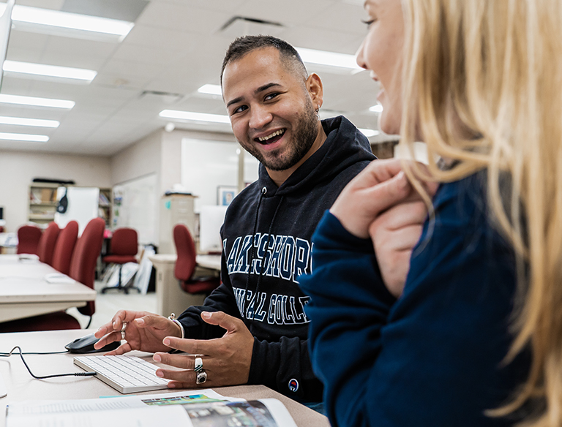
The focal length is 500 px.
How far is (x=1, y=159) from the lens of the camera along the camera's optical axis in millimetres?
11016

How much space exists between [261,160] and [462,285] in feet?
3.71

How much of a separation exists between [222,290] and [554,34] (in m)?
1.23

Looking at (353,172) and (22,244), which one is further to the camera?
(22,244)

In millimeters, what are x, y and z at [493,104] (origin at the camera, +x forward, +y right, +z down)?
(439, 187, -95)

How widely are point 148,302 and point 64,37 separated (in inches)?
154

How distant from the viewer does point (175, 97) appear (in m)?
6.82

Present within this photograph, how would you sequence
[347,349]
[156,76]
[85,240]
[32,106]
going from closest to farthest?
[347,349] < [85,240] < [156,76] < [32,106]

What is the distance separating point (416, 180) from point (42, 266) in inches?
157

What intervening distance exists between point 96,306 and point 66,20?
144 inches

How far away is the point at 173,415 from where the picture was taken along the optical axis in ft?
2.15

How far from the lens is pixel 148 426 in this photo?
63cm

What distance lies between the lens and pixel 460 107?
1.51 ft

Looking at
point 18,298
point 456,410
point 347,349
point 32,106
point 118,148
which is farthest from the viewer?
point 118,148

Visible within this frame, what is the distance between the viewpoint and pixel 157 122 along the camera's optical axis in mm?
8375

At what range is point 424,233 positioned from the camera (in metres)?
0.46

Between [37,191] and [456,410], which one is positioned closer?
[456,410]

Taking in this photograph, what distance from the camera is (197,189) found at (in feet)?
29.8

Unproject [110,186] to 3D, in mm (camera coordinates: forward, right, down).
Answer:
(12031, -4092, -660)

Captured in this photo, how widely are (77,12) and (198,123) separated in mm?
4393

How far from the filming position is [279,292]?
1281 mm

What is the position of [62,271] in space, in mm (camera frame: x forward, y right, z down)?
(3654, -1596, 425)

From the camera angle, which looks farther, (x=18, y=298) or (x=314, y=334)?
(x=18, y=298)
